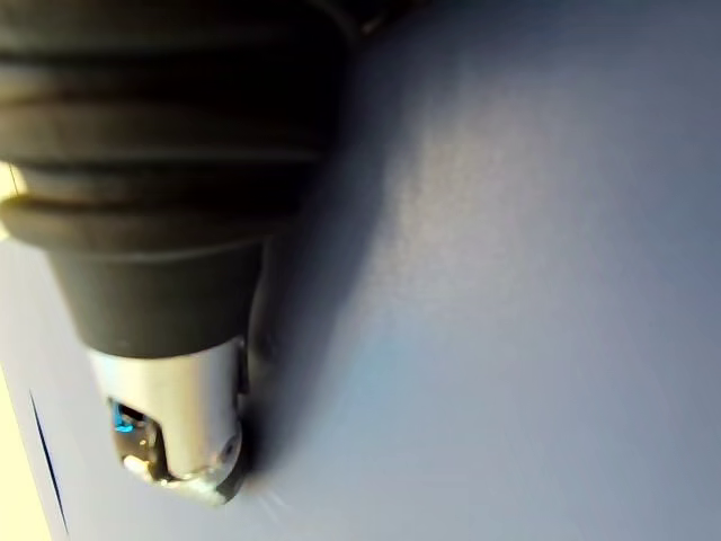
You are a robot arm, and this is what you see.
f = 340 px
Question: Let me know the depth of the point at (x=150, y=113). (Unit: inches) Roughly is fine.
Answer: 4

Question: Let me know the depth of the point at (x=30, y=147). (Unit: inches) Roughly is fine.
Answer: 4

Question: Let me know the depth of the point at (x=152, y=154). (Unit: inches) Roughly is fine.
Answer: 4

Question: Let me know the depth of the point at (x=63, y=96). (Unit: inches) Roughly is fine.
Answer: 4

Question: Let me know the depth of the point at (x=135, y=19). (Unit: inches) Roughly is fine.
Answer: 3

